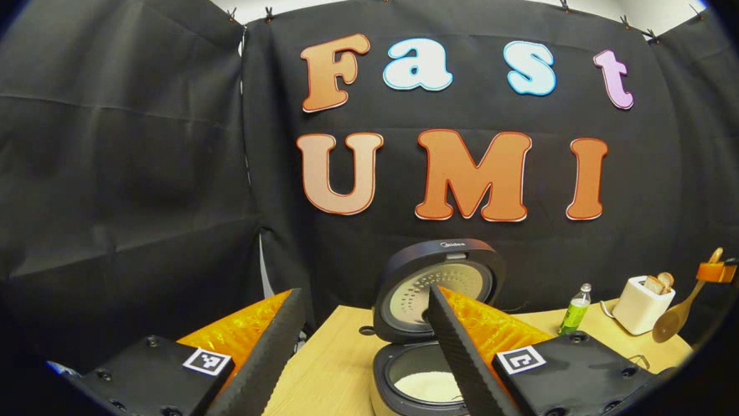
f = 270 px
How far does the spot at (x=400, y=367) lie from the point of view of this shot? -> 17.6 in or so.
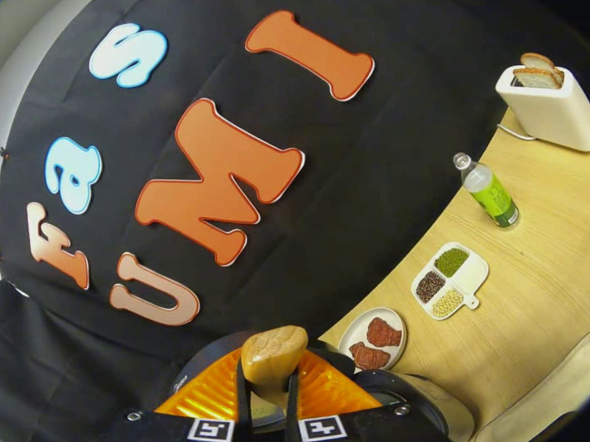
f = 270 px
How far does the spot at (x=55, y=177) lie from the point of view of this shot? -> 21.1 in or so.
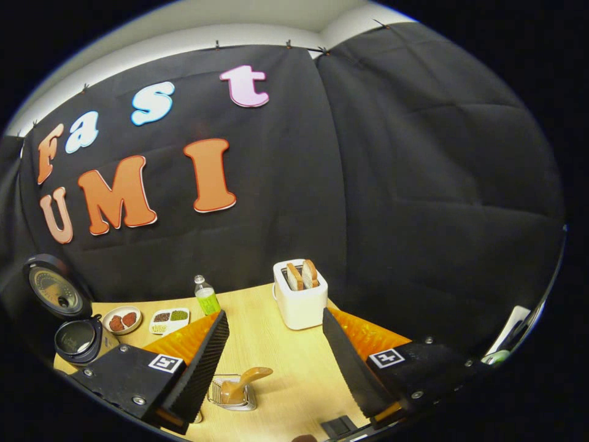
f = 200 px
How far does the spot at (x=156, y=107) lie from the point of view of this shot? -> 19.6 in or so.
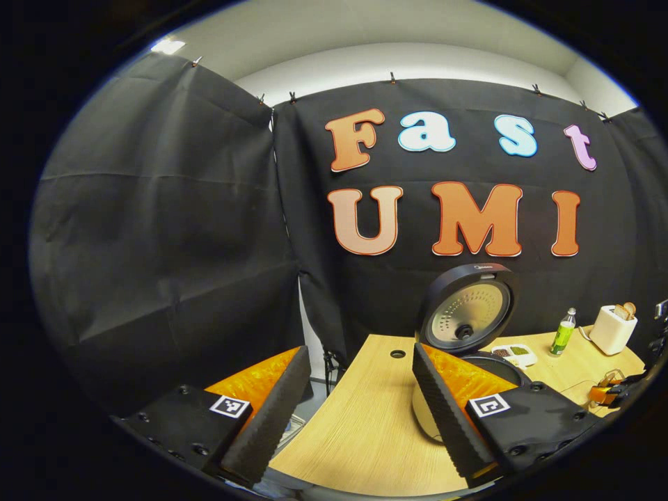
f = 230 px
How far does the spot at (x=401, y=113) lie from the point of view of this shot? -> 30.2 in or so.
